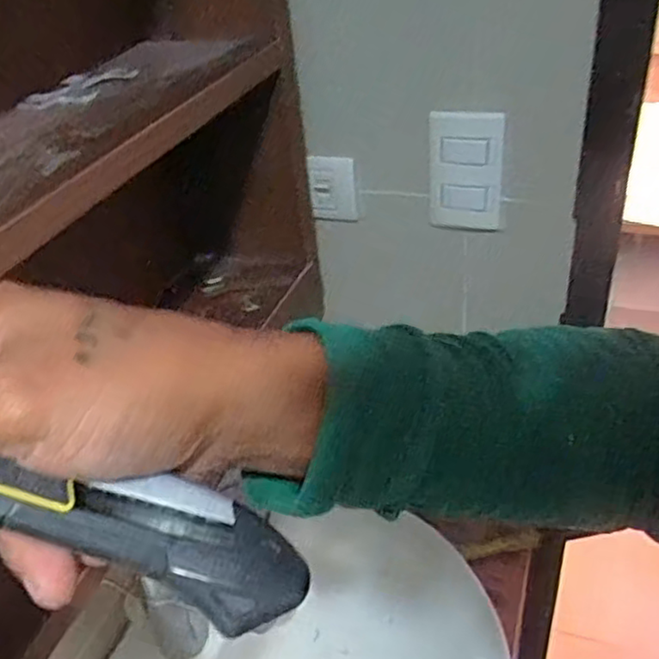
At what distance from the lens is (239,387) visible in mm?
226

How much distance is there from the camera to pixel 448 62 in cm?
100.6

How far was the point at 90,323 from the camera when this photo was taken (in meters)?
0.215

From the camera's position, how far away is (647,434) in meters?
0.313

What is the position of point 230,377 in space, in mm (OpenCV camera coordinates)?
(-33, 16, 225)

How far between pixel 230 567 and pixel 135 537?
3.2 cm

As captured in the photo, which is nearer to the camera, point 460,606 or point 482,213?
point 482,213

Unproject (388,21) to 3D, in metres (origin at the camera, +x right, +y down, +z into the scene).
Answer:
(0.081, -0.423, 0.931)

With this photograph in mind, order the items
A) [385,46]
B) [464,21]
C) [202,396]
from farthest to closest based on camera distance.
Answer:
1. [385,46]
2. [464,21]
3. [202,396]

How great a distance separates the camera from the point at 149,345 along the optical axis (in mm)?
219

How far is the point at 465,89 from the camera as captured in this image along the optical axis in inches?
42.66

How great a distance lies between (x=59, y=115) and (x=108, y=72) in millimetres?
82

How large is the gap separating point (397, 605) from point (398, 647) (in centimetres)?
4.5

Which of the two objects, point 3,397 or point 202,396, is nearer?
point 3,397

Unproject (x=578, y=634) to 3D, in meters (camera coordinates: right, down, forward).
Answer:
(0.503, 0.615, 1.368)

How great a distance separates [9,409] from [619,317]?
1993 mm

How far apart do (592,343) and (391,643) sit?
1.842 feet

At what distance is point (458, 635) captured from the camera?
737mm

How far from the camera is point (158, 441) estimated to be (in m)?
0.209

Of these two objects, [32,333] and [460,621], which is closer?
[32,333]

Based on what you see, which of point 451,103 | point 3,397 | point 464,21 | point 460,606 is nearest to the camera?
point 3,397

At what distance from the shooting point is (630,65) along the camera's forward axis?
2.154 ft

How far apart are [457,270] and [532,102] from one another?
1.711 feet
